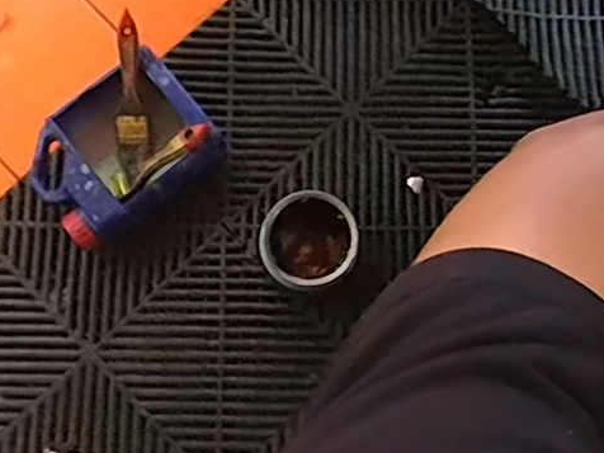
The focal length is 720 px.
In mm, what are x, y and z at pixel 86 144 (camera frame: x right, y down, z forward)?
(-239, -92, 802)

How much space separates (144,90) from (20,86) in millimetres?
166

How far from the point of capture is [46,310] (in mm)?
798

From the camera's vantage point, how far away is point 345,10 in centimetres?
88.2

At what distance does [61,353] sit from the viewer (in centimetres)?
78.9

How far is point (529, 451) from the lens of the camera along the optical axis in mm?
164

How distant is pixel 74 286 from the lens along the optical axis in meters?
0.803

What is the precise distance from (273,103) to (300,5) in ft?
0.412

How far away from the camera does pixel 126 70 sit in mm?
781

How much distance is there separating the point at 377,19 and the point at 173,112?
28.1 cm

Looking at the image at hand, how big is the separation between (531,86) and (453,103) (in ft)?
0.308

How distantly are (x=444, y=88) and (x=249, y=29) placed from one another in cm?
24.5

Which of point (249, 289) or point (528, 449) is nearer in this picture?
point (528, 449)

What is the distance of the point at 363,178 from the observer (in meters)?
0.831

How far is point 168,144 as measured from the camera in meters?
0.777

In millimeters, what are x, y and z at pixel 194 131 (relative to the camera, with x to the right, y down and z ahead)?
(-113, -100, 757)

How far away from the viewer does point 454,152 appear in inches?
33.02

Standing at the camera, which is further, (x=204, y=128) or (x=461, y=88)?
(x=461, y=88)

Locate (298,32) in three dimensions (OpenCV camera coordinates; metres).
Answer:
(-0.004, -0.234, 0.870)

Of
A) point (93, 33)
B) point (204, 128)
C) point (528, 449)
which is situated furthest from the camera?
point (93, 33)

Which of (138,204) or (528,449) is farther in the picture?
(138,204)

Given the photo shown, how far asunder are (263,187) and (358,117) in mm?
141

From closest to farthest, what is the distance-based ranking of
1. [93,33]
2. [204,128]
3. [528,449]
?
1. [528,449]
2. [204,128]
3. [93,33]
